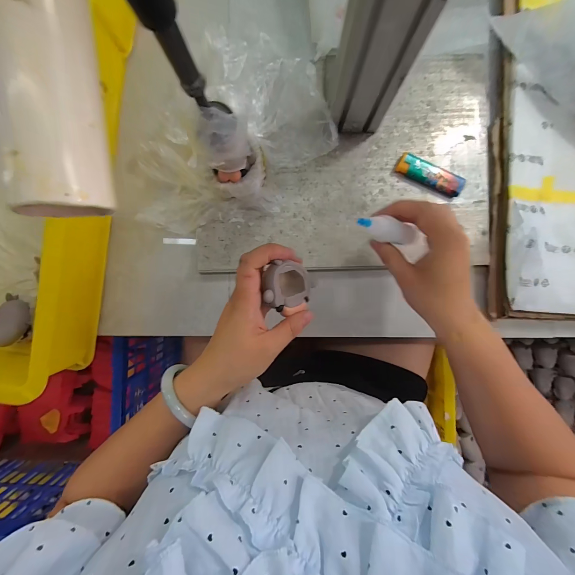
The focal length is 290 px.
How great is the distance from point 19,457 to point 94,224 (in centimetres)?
123.4

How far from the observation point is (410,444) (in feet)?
0.694

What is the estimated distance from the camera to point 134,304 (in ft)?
1.186

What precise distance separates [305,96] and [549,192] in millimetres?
302

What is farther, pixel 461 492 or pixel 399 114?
pixel 399 114

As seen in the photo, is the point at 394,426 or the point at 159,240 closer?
the point at 394,426

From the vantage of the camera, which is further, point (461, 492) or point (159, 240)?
point (159, 240)

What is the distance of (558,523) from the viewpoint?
19.8 cm

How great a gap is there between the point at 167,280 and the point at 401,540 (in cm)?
32.8

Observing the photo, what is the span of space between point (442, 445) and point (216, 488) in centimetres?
17.2

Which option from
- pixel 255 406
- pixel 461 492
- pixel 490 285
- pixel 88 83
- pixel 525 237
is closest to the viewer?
pixel 88 83

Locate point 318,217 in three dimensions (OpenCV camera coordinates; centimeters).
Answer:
(3.7, -8.4, 34.4)

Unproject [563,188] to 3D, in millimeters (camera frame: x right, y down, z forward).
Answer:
(323, -116, 337)

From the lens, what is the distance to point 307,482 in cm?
18.5

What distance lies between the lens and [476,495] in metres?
0.198

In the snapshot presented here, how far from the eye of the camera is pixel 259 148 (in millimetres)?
316

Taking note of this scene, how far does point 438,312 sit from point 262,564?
8.44 inches

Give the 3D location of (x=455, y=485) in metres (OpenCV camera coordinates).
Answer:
(0.114, 0.135, 0.196)

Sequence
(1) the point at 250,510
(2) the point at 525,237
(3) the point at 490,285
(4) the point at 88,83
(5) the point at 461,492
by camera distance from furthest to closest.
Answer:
(3) the point at 490,285 > (2) the point at 525,237 > (5) the point at 461,492 > (1) the point at 250,510 > (4) the point at 88,83

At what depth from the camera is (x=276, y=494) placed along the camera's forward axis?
0.180 m

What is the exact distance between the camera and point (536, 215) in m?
0.333

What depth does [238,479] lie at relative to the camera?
18.5 centimetres

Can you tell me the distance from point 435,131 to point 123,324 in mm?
449
